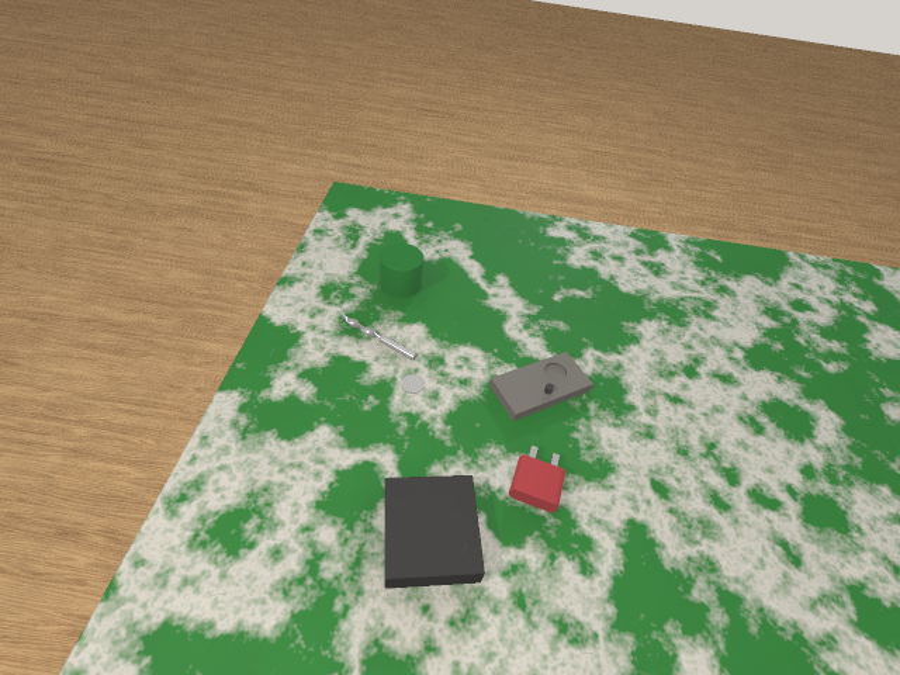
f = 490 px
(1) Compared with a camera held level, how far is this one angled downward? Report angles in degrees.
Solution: 47°
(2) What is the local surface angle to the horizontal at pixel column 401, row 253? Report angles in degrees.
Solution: 0°
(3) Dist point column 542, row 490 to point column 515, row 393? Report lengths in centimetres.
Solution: 11.4 cm
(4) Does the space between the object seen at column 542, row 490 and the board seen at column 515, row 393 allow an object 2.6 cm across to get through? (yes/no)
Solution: yes
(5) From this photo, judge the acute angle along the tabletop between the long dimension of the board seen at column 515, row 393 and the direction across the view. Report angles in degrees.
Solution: 27°
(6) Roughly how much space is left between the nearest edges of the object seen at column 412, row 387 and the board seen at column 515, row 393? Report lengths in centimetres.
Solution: 7.3 cm
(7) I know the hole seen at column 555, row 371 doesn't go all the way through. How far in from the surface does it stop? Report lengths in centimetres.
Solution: 0.4 cm
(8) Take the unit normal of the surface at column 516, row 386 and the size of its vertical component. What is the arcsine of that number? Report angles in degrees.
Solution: 90°
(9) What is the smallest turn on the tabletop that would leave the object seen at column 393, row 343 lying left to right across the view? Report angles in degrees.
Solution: 33°
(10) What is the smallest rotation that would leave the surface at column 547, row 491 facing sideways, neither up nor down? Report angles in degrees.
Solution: 88°
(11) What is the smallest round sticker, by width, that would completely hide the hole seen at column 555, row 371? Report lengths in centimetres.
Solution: 2.6 cm
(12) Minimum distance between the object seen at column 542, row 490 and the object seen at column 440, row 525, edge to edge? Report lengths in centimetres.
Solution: 3.5 cm
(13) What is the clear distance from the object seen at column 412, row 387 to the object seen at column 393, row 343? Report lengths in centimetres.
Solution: 1.9 cm
